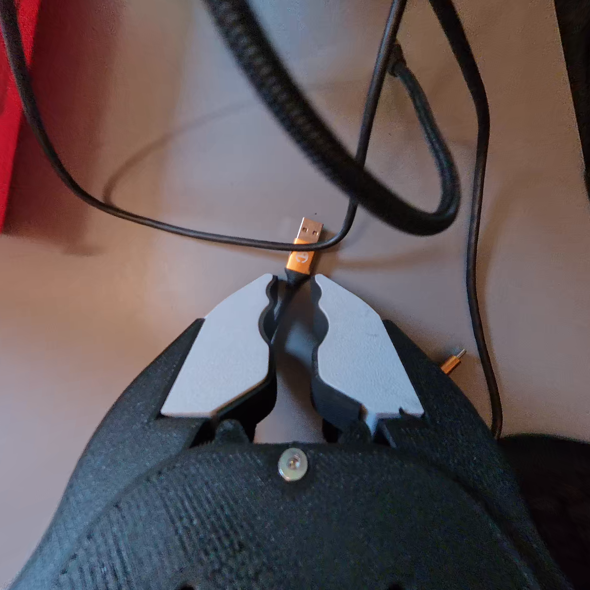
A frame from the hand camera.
Q1. Which object, pixel (426, 293) or pixel (264, 447), has more distance to the camera?
A1. pixel (426, 293)

Q2. In terms of distance from the camera, does pixel (159, 459) exceed pixel (185, 24)? Write 1 for yes and 0 for no.
A2. 0

Q3. What distance separates pixel (383, 145) from the camera? Measure in inches. Number only.
A3. 5.7

Q4. For this image, determine the depth of pixel (89, 218). Measure in inches. Number only.
A4. 5.7

